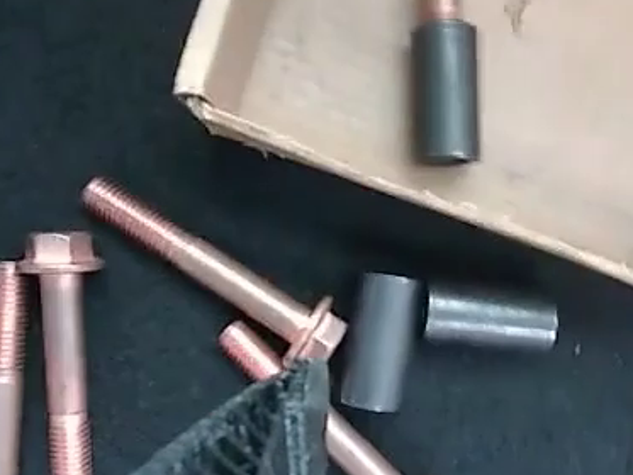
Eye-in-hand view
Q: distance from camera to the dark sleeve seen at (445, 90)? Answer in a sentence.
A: The z-distance from the camera to the dark sleeve seen at (445, 90) is 19.5 cm.
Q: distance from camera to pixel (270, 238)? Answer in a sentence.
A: The z-distance from the camera to pixel (270, 238) is 20.9 cm.
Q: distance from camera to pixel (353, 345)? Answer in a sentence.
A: The z-distance from the camera to pixel (353, 345) is 19.6 cm.
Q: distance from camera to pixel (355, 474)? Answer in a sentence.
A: The z-distance from the camera to pixel (355, 474) is 19.7 cm.
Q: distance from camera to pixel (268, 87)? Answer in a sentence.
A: The z-distance from the camera to pixel (268, 87) is 20.6 cm.
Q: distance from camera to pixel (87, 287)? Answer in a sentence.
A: The z-distance from the camera to pixel (87, 287) is 20.9 cm.
